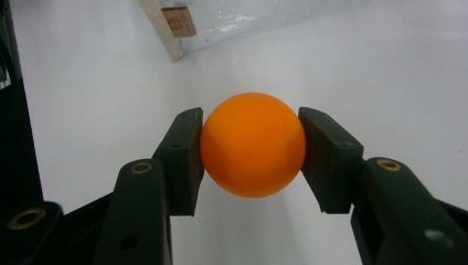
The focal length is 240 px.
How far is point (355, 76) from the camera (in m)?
0.187
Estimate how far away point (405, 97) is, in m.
0.180
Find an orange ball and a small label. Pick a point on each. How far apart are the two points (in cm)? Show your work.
Orange ball: pixel (252, 145), depth ~ 8.7 cm
Small label: pixel (178, 22), depth ~ 16.8 cm
Difference in the image plane ~ 9.4 cm
Depth difference = 16.8 - 8.7 = 8.1 cm
Straight-line distance = sqrt(difference in the image plane**2 + depth difference**2) = sqrt(9.4**2 + 8.1**2) = 12.4 cm
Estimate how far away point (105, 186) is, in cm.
21.8
